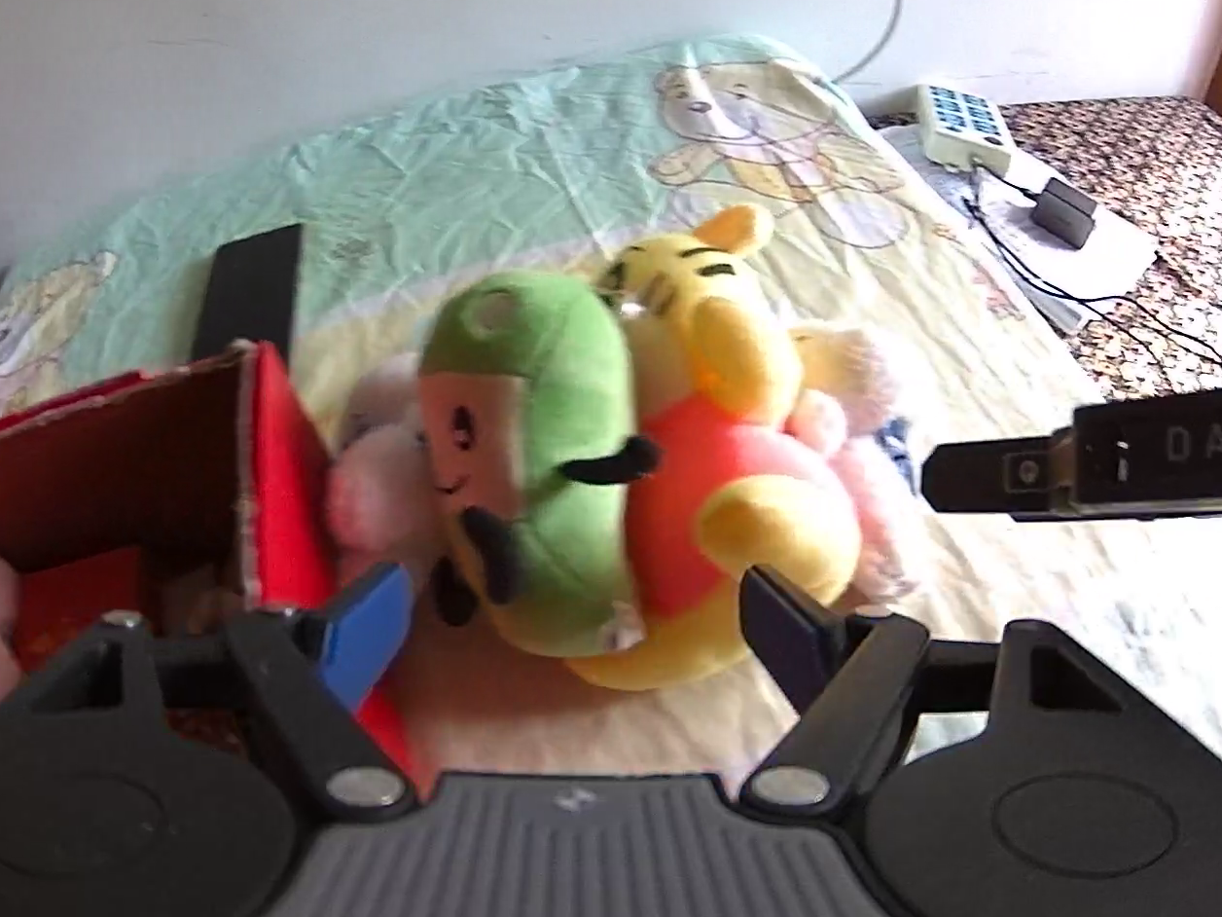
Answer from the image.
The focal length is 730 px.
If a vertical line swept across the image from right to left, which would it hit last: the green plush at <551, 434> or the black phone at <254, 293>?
the black phone
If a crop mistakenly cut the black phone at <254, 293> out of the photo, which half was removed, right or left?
left
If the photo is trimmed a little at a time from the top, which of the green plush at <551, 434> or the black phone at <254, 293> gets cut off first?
the black phone
